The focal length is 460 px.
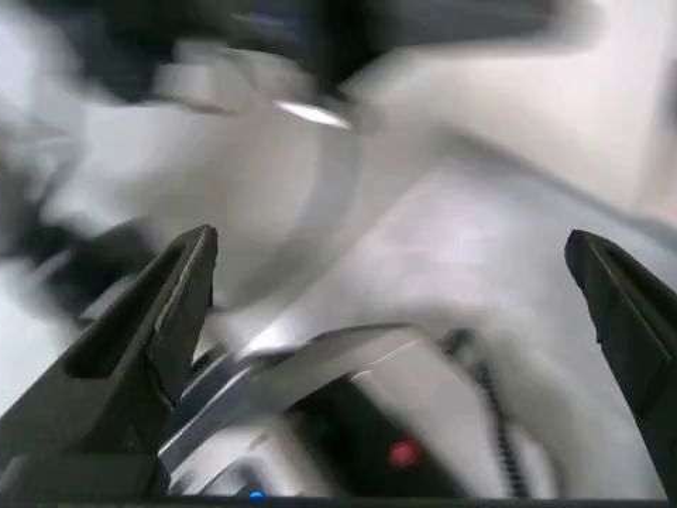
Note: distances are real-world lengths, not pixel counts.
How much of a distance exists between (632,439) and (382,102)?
0.65 metres

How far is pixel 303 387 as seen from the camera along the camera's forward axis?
0.70m

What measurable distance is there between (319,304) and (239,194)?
13.75 inches

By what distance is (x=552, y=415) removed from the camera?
27.60 inches

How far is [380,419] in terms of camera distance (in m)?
0.67

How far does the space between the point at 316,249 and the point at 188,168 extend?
0.33 meters

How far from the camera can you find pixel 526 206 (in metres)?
0.89

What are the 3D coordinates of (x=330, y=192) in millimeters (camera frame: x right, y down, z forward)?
(-13, -115, 878)

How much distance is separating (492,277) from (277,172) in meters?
0.44

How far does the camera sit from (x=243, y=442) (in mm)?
592

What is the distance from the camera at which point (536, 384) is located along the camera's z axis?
73.5 centimetres

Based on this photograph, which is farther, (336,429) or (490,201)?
(490,201)

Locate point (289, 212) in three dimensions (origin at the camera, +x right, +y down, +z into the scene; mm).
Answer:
(-87, -76, 862)

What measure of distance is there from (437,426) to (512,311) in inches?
11.02

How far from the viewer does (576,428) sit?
0.68 metres

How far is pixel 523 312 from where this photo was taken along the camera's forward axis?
31.65 inches

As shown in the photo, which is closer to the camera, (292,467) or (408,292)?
(292,467)

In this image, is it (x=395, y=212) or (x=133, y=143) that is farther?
(x=395, y=212)

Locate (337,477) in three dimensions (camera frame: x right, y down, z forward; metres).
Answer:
(0.000, 0.302, 0.628)

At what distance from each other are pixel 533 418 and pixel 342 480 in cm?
31.3

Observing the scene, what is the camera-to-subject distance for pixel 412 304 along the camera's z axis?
0.92 metres
